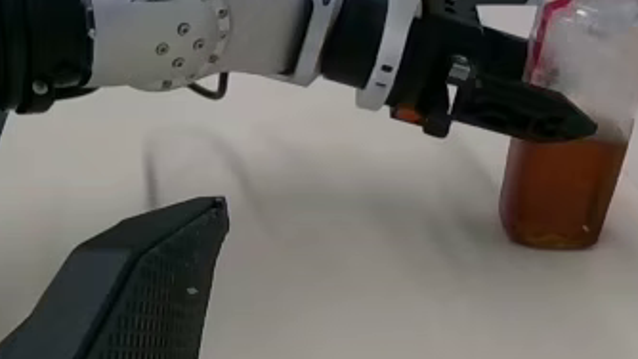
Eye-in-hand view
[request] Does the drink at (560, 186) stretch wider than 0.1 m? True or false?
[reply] false
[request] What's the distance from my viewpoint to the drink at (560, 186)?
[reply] 0.40 m
